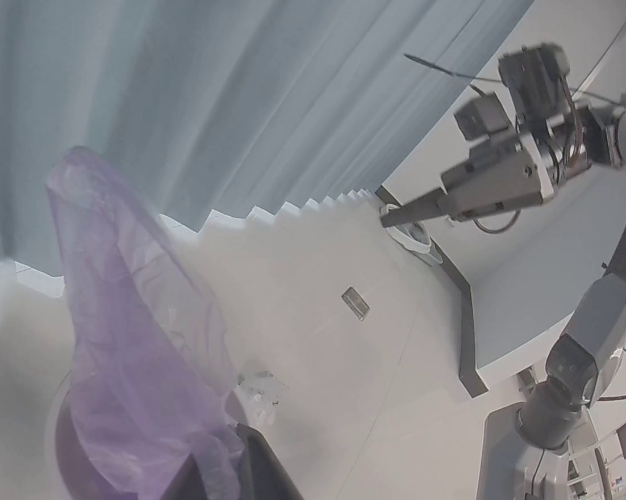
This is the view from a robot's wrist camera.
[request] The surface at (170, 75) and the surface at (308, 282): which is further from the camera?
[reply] Of the surface at (170, 75) and the surface at (308, 282), the one with the larger depth is the surface at (308, 282).
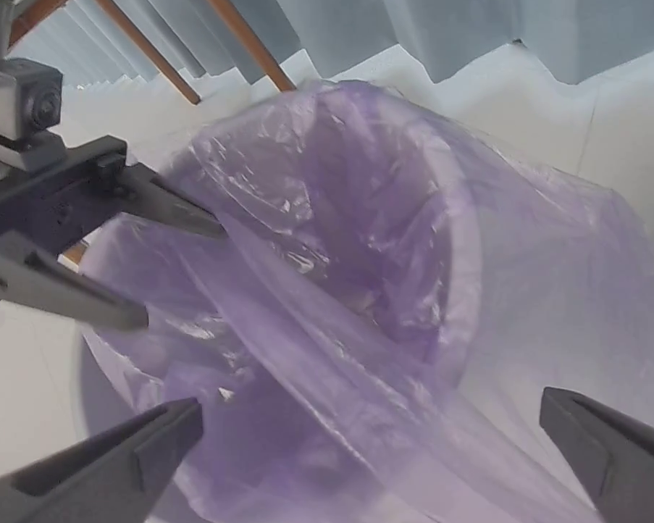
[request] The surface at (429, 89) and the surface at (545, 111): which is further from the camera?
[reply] Of the surface at (429, 89) and the surface at (545, 111), the one with the larger depth is the surface at (429, 89).
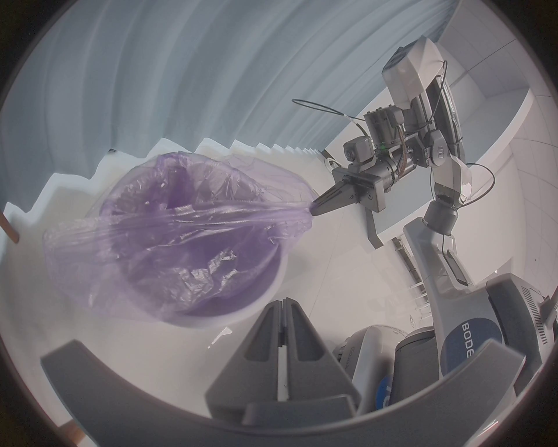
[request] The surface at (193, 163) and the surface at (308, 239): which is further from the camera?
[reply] Of the surface at (193, 163) and the surface at (308, 239), the one with the larger depth is the surface at (308, 239).
